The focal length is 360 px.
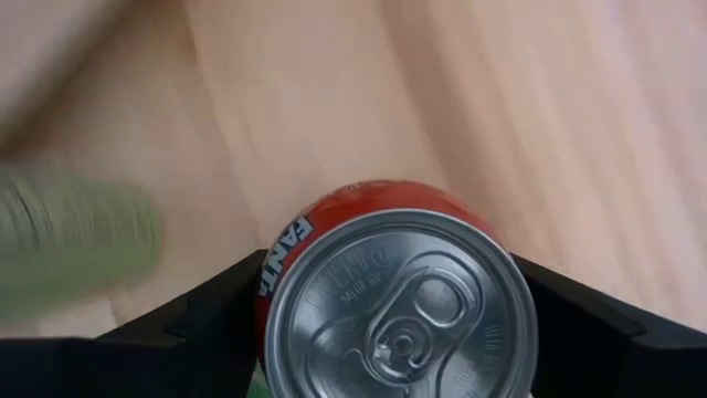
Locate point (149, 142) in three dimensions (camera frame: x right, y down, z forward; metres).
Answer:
(-0.117, -0.035, 0.206)

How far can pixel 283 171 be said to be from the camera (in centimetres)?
20.9

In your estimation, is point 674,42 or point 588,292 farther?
point 674,42

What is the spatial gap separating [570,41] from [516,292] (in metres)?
0.22

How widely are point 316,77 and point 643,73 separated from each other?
206 millimetres

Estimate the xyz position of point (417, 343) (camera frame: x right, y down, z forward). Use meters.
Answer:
(0.013, 0.028, 0.071)

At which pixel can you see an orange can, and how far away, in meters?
(399, 299), 0.070 meters

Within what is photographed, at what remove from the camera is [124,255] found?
0.18 meters

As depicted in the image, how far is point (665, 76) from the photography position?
22.4cm

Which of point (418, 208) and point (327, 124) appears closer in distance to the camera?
point (418, 208)

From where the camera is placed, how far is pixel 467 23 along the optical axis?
0.22 m

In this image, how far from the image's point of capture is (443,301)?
0.07 m

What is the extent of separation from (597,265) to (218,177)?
0.23 metres

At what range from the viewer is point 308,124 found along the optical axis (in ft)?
0.69

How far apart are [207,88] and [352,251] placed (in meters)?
0.18

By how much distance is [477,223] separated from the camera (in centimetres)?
7.5

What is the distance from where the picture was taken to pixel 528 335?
72 mm
